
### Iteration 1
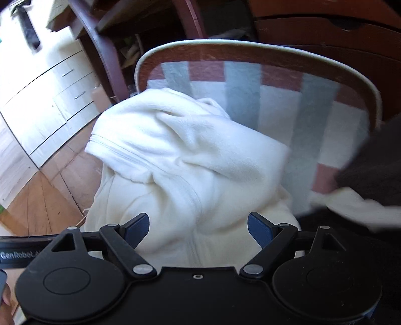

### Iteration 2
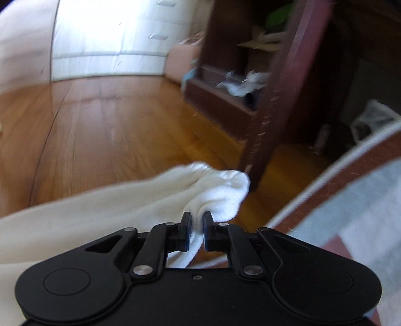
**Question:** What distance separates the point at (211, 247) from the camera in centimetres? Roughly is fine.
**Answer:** Its depth is about 9 cm.

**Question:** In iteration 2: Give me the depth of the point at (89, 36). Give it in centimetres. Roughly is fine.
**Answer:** The camera is 66 cm from the point at (89, 36).

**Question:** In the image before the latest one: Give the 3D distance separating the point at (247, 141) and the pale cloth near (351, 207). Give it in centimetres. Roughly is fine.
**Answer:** ~17 cm

